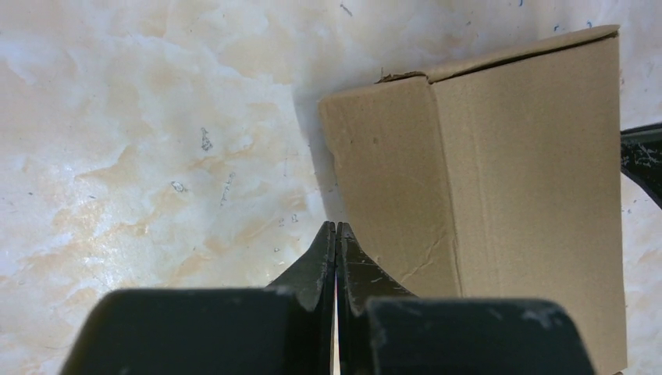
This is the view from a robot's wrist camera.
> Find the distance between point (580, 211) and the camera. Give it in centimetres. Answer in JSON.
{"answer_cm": 14.7}
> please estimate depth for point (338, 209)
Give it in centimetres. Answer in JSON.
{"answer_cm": 18.0}
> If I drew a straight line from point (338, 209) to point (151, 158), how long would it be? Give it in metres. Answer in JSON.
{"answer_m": 0.093}
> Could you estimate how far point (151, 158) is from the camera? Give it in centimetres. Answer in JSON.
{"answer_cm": 15.3}
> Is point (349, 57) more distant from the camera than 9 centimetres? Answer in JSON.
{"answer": true}
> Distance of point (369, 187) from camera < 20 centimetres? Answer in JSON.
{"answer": true}
